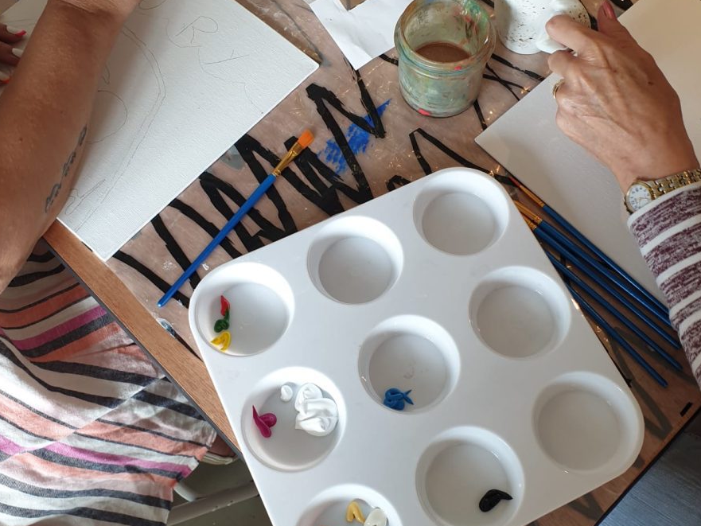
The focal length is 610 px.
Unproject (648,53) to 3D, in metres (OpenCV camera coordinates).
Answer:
(0.30, -0.21, 0.62)

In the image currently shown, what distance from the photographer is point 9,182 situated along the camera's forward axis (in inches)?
23.3

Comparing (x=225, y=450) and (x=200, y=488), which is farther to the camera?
(x=200, y=488)

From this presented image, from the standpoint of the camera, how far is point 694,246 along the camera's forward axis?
0.55m

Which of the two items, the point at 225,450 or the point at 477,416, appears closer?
the point at 477,416

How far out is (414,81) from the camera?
0.64 meters

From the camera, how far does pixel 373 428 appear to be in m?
0.54

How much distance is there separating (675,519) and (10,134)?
2.56ft

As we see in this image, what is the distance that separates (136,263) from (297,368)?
212mm

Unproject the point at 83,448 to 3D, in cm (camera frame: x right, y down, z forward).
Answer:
(-34, 23, 77)

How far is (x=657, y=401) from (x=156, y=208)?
53 cm

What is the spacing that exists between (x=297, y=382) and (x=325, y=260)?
126 mm

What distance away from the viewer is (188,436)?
86 cm

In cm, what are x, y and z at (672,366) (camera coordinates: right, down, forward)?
(30, 10, 57)

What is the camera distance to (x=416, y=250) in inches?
23.1

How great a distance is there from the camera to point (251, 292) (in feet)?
2.01

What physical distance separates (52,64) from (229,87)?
0.60 ft

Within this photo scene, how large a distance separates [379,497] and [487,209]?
297 mm

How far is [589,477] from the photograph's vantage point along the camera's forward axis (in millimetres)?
512

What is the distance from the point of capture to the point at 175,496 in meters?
1.25

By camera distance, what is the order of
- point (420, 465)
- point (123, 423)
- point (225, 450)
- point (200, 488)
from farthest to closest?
1. point (200, 488)
2. point (225, 450)
3. point (123, 423)
4. point (420, 465)

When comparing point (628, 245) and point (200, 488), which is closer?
point (628, 245)

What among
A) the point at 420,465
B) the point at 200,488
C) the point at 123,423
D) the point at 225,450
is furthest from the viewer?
the point at 200,488
